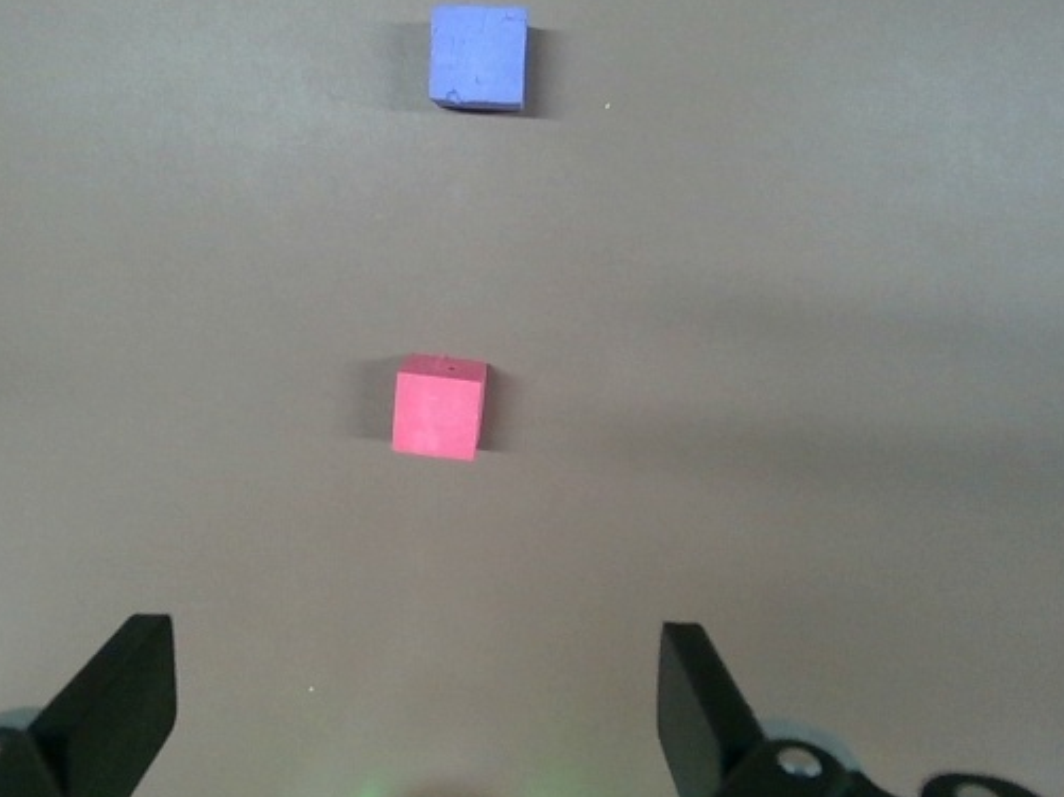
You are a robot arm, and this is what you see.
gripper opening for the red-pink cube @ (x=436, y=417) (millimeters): 60
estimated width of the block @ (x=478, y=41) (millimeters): 59
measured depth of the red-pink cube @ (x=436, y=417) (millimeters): 580
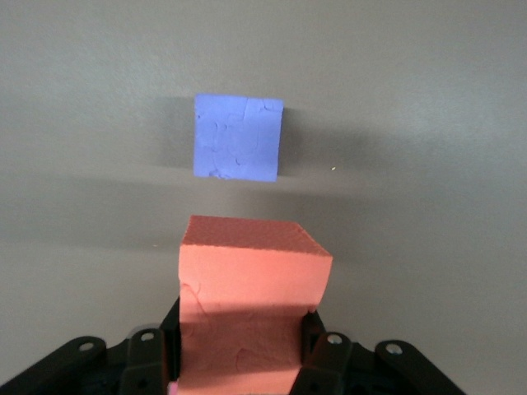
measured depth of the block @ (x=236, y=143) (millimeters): 230
